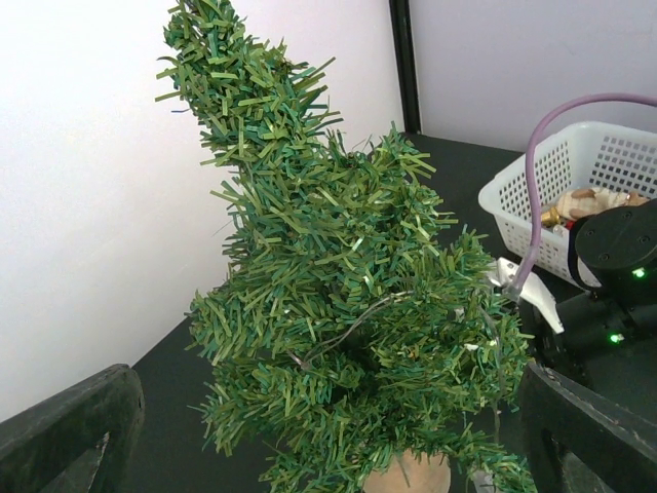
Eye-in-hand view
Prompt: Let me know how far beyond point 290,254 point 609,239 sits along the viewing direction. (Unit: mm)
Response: 104

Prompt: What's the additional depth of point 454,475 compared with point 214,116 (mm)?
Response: 263

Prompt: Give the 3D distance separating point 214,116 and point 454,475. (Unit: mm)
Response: 425

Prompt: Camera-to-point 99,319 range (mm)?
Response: 569

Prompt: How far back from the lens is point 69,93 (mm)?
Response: 459

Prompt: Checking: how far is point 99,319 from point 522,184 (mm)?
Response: 647

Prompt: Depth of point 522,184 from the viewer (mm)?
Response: 597

